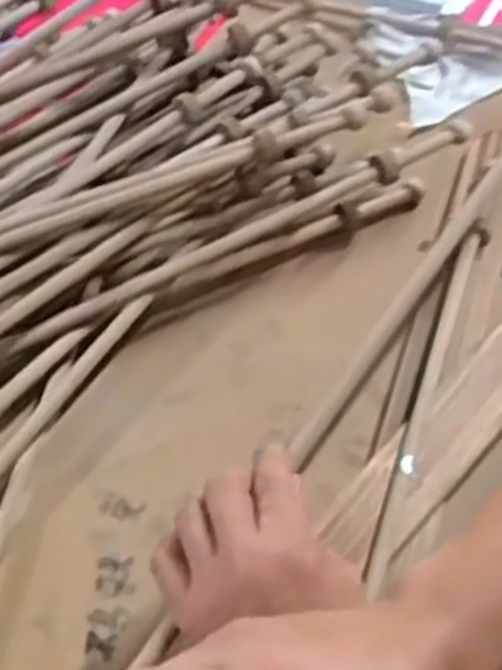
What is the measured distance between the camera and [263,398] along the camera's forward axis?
651 millimetres

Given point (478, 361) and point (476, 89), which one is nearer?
point (478, 361)

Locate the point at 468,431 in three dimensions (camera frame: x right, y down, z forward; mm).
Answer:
(133, 59, 616)

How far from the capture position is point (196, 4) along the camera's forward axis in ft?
2.39

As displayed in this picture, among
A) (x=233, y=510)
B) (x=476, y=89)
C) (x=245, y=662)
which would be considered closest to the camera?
(x=245, y=662)

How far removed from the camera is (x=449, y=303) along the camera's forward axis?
67.7 cm

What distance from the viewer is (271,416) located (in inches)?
25.28

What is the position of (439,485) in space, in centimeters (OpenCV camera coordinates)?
(11.2, 8.9, 59.5)

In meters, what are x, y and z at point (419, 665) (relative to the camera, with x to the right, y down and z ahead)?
(0.065, 0.128, 0.390)

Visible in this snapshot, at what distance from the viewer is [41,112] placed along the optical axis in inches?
28.26

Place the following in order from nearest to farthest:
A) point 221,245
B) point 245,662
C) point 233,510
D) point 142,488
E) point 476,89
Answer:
point 245,662
point 233,510
point 142,488
point 221,245
point 476,89

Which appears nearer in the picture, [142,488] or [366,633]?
[366,633]

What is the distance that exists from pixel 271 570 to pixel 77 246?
0.26 meters

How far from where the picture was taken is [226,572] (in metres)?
0.46

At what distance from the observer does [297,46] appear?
2.624 feet

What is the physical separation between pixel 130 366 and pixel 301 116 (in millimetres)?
205

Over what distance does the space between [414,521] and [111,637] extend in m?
0.19

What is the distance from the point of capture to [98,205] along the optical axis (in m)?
0.62

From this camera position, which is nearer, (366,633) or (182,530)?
(366,633)

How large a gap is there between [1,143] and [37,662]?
0.35m

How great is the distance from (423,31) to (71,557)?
0.53 metres

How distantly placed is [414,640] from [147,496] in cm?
25.1

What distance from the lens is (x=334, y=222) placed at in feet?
2.38
